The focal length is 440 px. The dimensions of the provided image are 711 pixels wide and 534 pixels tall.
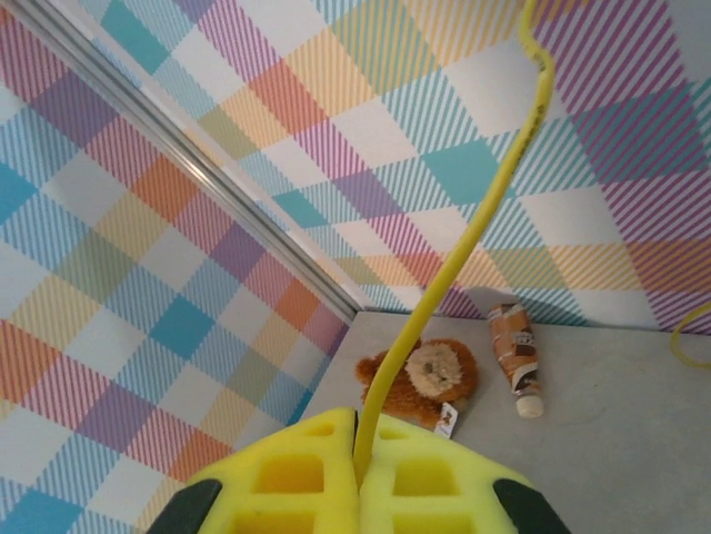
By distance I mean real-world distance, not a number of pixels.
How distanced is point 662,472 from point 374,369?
15.07 inches

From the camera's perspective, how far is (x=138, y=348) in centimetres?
72.5

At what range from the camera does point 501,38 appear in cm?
36.4

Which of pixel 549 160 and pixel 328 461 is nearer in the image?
pixel 328 461

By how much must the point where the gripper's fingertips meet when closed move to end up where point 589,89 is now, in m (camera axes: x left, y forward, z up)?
(-0.199, 0.271, 0.185)

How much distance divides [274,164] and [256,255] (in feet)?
0.78

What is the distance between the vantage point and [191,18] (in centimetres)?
52.1

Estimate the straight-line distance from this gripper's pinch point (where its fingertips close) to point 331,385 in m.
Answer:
0.82

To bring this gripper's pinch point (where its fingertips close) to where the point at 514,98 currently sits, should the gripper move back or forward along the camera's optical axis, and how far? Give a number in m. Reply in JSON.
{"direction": "forward", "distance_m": 0.310}

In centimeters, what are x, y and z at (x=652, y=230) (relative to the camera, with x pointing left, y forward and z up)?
(-31.2, 44.6, 3.9)

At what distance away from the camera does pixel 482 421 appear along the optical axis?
63.0 centimetres

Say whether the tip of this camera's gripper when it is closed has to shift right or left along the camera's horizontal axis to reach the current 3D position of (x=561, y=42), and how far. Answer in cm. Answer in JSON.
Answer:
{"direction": "right", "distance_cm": 16.6}

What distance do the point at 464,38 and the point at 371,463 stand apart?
39.9cm

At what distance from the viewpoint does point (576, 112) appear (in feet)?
1.26

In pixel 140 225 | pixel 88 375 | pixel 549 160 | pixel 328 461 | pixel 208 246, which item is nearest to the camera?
pixel 328 461

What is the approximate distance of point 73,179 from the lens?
2.200 ft

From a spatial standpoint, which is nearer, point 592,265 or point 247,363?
point 592,265

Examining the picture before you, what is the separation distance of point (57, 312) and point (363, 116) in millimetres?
538

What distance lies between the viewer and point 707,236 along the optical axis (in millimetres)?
421

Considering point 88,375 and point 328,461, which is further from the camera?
point 88,375

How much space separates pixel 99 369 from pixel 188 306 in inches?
6.73

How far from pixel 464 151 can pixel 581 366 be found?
340 millimetres

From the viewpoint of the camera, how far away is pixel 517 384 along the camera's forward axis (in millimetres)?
594

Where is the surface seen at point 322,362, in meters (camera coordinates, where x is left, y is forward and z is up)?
(0.062, 0.980, -0.210)

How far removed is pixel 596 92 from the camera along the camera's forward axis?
0.36 metres

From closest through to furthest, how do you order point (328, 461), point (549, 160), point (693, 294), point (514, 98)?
point (328, 461)
point (514, 98)
point (549, 160)
point (693, 294)

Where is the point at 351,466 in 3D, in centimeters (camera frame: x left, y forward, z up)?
(0.0, 6.8, -3.1)
